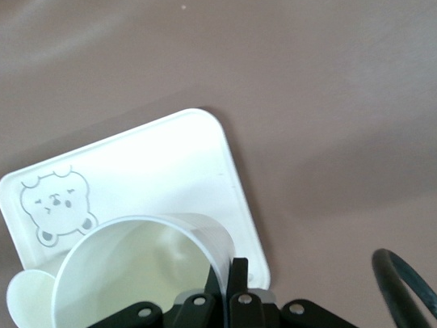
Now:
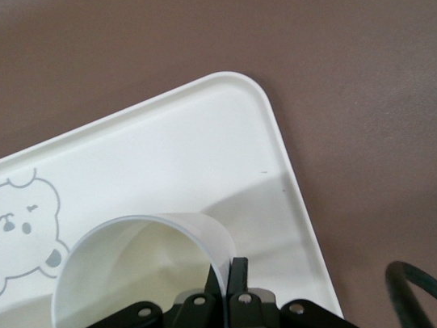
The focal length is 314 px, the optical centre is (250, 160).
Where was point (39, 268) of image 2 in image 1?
[78, 230]
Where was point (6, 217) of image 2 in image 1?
[54, 196]
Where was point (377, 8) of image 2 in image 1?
[297, 67]
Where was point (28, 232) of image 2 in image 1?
[69, 206]
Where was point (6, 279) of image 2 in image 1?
[57, 235]
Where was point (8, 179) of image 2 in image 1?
[54, 171]
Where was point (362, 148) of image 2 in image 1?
[283, 163]
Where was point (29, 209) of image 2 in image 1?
[69, 191]
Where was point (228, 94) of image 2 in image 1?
[196, 122]
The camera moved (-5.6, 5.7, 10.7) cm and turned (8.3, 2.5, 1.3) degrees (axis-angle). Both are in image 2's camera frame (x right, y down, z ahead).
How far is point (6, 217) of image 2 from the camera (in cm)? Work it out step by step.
In image 1: (54, 196)
Lens distortion: small
Corrected for the turn = (54, 196) rotated by (-8.3, -2.5, -1.3) degrees = (30, 250)
Parallax in y = 250 - 217 = 33 px
Pixels from centre = 250 - 160 = 90 px
Depth = (focal length · move down - pixels from centre · move ahead) / parallax = (314 · 5.7 - 90 · 10.7) / 33 = (1789.8 - 963) / 33 = 826.8 / 33 = 25.1 cm
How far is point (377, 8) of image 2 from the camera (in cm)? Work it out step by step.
In image 1: (297, 67)
Lens distortion: small
Corrected for the turn = (297, 67) rotated by (-8.3, -2.5, -1.3) degrees = (280, 114)
Parallax in y = 114 - 8 = 106 px
Pixels from centre = 114 - 160 = -46 px
Depth = (focal length · move down - pixels from centre · move ahead) / parallax = (314 · 5.7 - (-46) · 10.7) / 106 = (1789.8 - (-492.2)) / 106 = 2282 / 106 = 21.5 cm
